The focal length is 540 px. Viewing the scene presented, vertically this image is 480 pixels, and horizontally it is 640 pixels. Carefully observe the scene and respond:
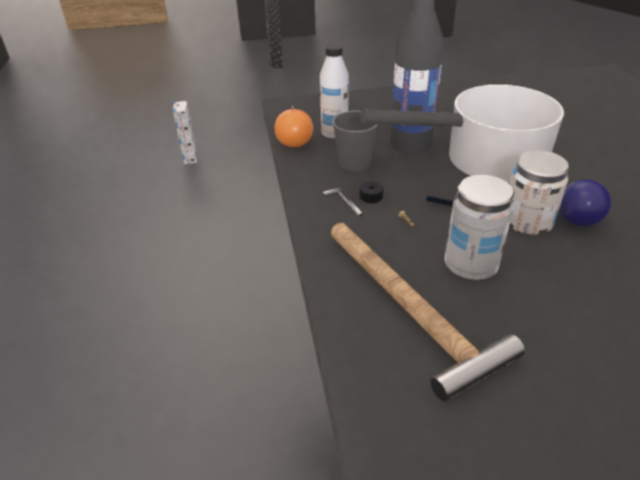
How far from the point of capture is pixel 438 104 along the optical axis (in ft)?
3.62

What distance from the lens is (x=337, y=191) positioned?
2.830 feet

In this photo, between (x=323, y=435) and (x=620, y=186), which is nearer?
(x=620, y=186)

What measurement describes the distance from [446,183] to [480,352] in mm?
368

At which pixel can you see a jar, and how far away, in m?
[537,191], 0.720 m

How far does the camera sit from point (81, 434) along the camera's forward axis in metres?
1.26

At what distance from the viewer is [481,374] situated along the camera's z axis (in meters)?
0.56

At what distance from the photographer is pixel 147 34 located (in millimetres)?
3446

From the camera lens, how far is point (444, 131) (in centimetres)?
101.5

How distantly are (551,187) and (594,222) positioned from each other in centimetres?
9.7

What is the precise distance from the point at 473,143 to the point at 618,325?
1.167ft

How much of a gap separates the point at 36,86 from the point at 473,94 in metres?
2.66

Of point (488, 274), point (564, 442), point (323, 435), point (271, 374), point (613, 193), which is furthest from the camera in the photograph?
point (271, 374)

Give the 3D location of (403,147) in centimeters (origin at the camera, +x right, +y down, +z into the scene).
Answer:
(14.8, -16.4, 95.4)

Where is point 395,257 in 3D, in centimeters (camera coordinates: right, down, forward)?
(10.4, 2.4, 74.0)

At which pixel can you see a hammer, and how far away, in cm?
(434, 324), 61.4 cm

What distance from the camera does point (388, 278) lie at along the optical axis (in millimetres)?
674

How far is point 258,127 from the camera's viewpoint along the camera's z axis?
242.4 centimetres

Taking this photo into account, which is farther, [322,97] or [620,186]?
[322,97]
